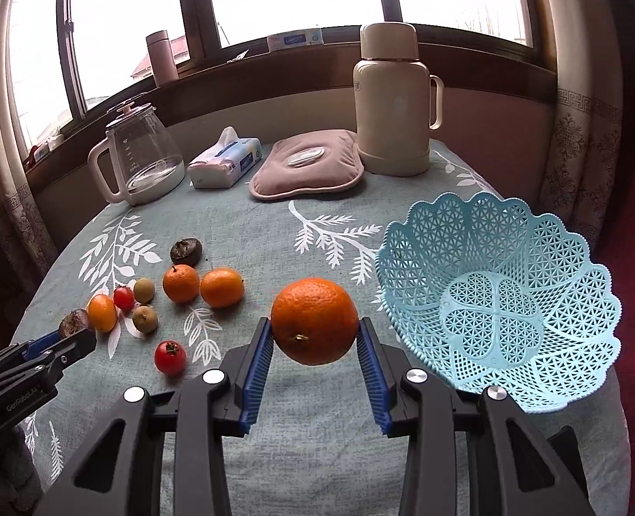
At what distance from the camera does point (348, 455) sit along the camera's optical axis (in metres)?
0.13

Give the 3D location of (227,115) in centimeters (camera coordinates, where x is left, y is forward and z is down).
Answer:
(22.1, 57.7, -35.2)

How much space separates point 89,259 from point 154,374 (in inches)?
11.50

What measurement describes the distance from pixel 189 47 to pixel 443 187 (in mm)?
781

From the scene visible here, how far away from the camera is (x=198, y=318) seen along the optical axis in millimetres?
236

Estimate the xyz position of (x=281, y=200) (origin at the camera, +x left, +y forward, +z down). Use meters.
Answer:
(0.050, 0.370, -0.081)

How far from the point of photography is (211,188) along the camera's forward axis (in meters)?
0.45

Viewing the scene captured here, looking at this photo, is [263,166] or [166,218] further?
[263,166]

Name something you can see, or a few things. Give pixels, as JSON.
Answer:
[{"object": "light blue lattice basket", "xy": [550, 250]}]

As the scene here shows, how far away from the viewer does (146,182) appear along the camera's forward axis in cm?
46.0

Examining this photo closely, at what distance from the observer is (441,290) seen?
8.80 inches

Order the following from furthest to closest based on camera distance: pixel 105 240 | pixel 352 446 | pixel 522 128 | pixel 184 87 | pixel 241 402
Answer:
1. pixel 522 128
2. pixel 184 87
3. pixel 105 240
4. pixel 352 446
5. pixel 241 402

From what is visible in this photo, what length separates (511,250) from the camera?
225 millimetres

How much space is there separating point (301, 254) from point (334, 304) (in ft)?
0.58

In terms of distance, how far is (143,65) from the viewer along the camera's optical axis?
1.872ft

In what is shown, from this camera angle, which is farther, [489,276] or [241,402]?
[489,276]

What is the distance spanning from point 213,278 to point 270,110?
1.669ft

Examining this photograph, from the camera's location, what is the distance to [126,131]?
0.39 meters
